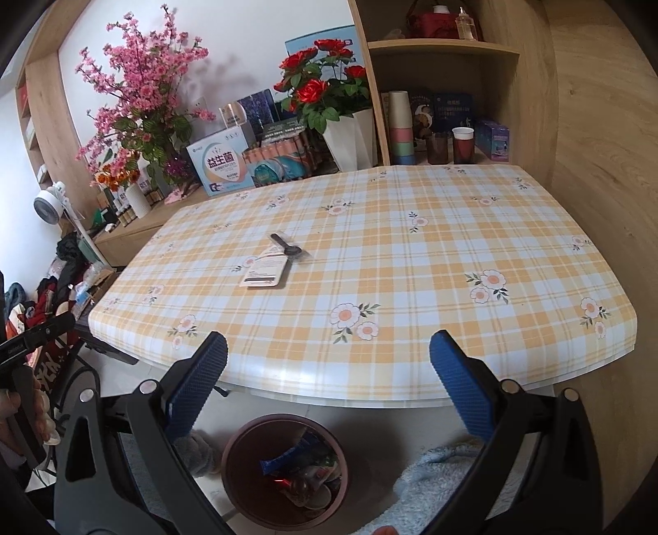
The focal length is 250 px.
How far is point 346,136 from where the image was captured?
2.087 feet

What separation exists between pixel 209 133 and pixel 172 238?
2.282 feet

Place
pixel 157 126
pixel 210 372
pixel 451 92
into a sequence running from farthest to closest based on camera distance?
1. pixel 157 126
2. pixel 451 92
3. pixel 210 372

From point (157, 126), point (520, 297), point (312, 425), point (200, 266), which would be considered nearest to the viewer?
point (520, 297)

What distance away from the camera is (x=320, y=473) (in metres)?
0.490

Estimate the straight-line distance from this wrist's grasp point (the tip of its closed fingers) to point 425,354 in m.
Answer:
0.175

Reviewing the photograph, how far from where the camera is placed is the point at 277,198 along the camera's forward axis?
0.653 metres

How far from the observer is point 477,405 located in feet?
0.208

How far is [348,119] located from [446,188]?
0.313m

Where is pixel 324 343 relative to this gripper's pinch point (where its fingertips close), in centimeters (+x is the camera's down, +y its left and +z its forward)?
(6.0, 0.7, 16.7)

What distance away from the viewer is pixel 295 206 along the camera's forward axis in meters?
0.587

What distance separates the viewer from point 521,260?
309mm

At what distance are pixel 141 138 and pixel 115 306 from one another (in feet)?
2.655

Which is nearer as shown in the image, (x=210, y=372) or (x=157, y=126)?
(x=210, y=372)

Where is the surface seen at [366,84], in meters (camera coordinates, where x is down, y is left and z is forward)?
(-0.476, -0.098, 0.549)

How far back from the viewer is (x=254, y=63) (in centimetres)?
78.2

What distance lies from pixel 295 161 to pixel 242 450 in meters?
0.771

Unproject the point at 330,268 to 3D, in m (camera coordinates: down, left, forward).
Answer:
(0.007, -0.002, 0.396)

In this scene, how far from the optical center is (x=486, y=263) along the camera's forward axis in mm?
326

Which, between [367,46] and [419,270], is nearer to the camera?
[419,270]

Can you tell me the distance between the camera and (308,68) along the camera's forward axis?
0.482 metres

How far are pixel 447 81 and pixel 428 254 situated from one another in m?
0.777

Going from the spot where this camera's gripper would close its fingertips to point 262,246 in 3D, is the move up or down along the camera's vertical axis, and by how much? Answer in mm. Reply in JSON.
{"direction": "up", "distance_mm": 70}

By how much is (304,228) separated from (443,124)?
67.9cm

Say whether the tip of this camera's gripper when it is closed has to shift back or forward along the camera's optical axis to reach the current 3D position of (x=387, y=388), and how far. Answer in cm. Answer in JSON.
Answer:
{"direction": "forward", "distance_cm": 11.2}

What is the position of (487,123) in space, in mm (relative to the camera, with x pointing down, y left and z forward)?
(-460, -518, 616)

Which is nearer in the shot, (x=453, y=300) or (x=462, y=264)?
(x=453, y=300)
